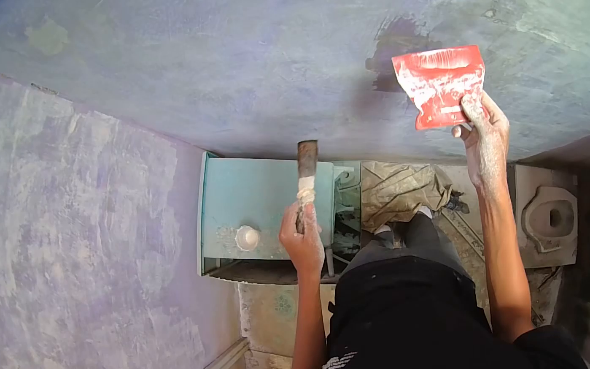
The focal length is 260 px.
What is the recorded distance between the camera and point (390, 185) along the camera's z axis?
1.39 m

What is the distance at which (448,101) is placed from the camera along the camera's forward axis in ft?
0.94

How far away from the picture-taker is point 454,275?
424mm

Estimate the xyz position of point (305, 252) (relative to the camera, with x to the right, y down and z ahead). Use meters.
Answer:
(0.017, 0.111, 0.416)

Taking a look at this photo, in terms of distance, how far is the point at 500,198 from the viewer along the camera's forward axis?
0.842 ft

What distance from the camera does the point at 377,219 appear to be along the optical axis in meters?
1.36

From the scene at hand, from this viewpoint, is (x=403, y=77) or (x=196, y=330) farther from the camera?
(x=196, y=330)

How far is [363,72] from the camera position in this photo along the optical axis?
52.1 centimetres

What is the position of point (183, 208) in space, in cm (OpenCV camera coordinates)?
(-53.8, 10.4, 115.2)

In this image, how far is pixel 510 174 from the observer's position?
1117 mm

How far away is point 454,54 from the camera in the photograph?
0.27 metres

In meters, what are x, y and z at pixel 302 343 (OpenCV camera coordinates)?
(0.005, 0.283, 0.404)

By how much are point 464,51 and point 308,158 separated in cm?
28.5

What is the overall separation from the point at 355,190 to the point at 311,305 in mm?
1082

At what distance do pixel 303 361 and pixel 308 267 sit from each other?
0.19m

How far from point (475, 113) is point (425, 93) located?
0.07m

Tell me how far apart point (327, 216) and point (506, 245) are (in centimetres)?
77.2

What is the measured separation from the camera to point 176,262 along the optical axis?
42.10 inches

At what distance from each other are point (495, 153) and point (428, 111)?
0.10 m
